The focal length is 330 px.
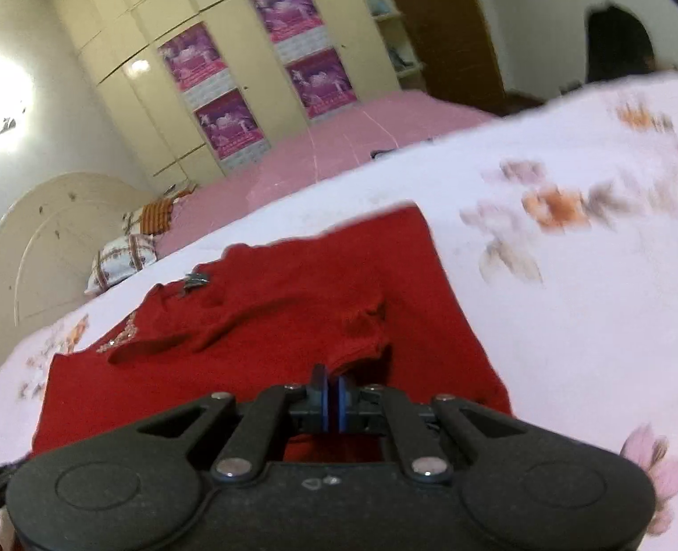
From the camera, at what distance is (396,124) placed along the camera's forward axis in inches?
49.36

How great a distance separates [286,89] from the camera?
2166mm

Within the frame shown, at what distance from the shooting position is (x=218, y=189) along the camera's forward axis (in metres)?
1.819

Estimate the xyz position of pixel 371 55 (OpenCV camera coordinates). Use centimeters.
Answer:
(23.9, -165.9, 208.3)

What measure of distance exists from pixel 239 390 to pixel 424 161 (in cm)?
31.7

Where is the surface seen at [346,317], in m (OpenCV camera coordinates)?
(0.004, 0.022, 0.175)

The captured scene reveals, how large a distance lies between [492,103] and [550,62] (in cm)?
83.0

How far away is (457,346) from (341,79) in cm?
253.3

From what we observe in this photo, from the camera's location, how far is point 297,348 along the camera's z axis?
0.176 m

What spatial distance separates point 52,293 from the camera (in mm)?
1123

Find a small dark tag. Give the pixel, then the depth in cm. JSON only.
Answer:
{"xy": [194, 278], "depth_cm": 33.6}

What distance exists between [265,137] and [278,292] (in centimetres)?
246.6

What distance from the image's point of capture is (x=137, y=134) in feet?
6.862

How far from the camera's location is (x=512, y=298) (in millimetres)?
184

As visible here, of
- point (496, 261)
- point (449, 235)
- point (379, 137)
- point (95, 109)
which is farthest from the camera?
point (95, 109)

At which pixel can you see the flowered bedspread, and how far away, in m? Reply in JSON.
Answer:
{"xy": [586, 281], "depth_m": 0.169}

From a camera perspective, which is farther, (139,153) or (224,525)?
(139,153)

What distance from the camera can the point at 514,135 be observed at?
34.2 centimetres

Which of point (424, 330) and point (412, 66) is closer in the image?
point (424, 330)
